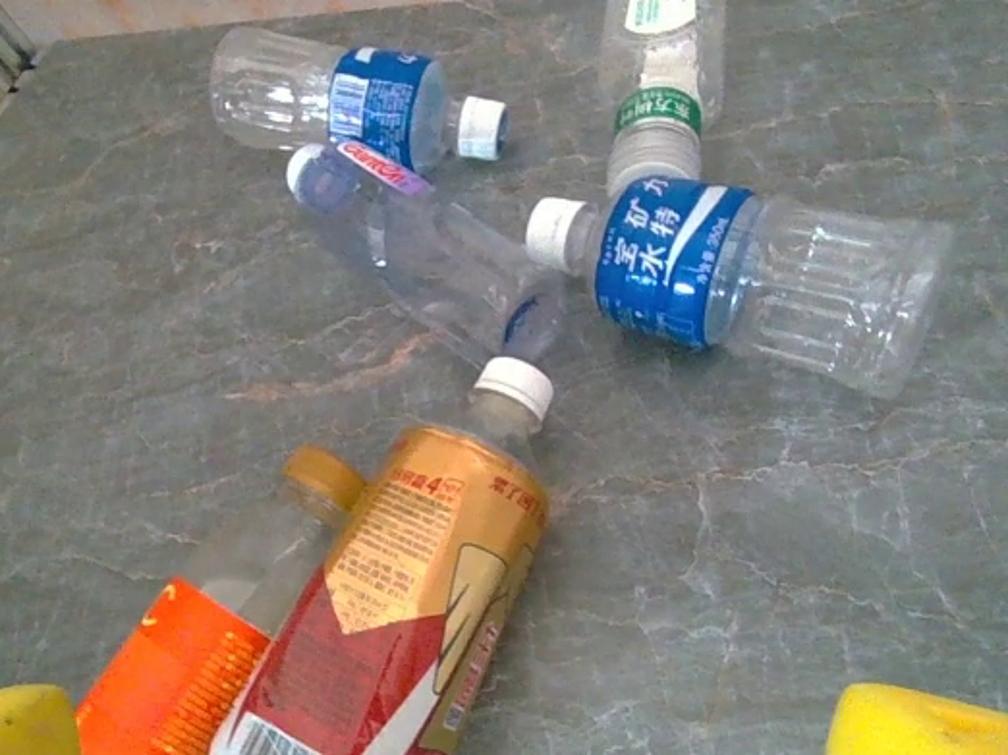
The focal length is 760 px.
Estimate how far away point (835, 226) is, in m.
0.26
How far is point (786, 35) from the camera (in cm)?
39.9
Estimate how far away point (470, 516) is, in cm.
25.8
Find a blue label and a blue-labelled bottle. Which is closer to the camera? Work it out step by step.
Blue label: at (667, 228), depth ≈ 28.3 cm
Blue-labelled bottle: at (284, 93), depth ≈ 40.2 cm
Depths: 28.3 < 40.2
Closer: blue label
